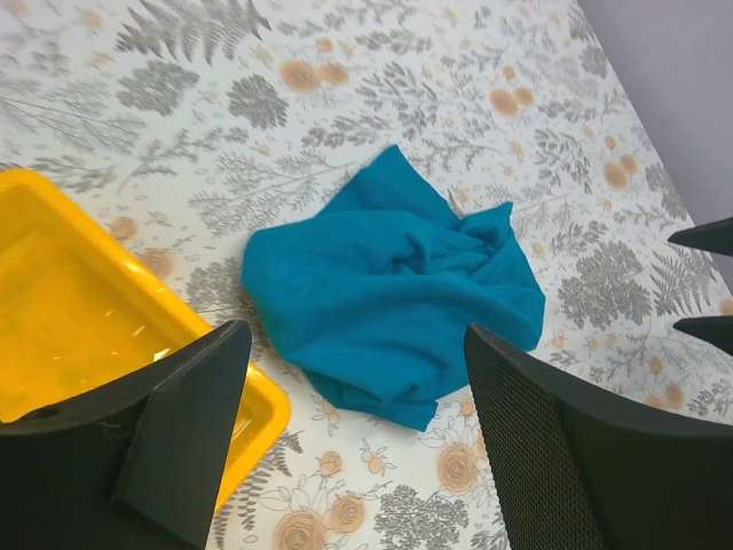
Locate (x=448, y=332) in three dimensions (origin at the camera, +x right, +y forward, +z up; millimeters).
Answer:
(73, 360, -43)

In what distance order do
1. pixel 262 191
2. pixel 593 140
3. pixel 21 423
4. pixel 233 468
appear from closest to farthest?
pixel 21 423 < pixel 233 468 < pixel 262 191 < pixel 593 140

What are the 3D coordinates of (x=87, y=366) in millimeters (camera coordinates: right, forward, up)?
(-194, 320, -62)

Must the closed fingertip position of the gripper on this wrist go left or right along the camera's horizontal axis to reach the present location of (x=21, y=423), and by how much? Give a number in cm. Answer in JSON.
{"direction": "left", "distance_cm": 5.1}

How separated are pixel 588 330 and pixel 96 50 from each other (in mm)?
562

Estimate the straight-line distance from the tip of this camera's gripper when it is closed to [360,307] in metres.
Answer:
0.186

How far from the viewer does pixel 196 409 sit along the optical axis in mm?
105

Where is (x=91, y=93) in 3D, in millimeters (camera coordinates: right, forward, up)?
(-230, 384, 160)

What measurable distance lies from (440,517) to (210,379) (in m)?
0.331

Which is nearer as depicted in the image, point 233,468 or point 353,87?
point 233,468

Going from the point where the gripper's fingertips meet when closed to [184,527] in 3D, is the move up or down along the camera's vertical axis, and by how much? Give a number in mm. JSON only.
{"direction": "down", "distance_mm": 37}

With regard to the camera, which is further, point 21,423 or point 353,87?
point 353,87

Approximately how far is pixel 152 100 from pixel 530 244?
1.349 ft

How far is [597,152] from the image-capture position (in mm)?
594

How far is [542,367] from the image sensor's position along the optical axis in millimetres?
103

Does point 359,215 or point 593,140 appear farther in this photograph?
point 593,140

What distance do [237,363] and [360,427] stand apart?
258 mm

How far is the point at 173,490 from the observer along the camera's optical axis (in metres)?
0.093

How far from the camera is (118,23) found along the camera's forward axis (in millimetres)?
413

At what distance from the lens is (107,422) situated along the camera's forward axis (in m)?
0.069

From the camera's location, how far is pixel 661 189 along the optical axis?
619 mm

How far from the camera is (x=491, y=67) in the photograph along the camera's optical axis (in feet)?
1.884

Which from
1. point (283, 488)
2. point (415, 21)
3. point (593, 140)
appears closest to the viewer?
point (283, 488)

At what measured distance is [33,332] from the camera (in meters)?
0.314

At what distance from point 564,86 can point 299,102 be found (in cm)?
38.9

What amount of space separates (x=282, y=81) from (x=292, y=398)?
31.2 centimetres

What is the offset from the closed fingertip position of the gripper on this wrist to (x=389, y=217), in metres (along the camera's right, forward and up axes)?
(0.028, 0.220, 0.069)
